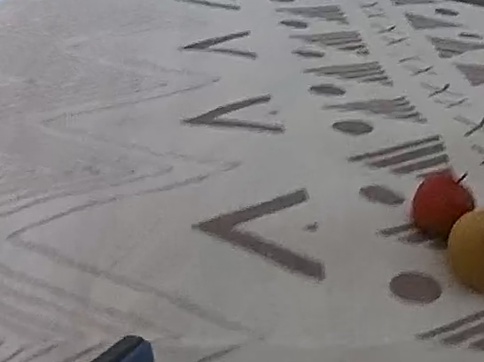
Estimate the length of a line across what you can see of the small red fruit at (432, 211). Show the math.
Real size ~ 2.3 cm
Opposite edges: (417, 228), (459, 182)
Size in pixels = sqrt((459 - 417)**2 + (228 - 182)**2) = 62 px
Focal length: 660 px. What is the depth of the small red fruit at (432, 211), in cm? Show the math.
Distance = focal length * real size / size in pixels = 660 * 2.3 / 62 = 24.5 cm
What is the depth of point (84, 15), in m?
0.377
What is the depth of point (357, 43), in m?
0.395
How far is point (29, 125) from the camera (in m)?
0.262
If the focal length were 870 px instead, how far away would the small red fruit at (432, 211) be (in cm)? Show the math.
Distance = focal length * real size / size in pixels = 870 * 2.3 / 62 = 32.3 cm
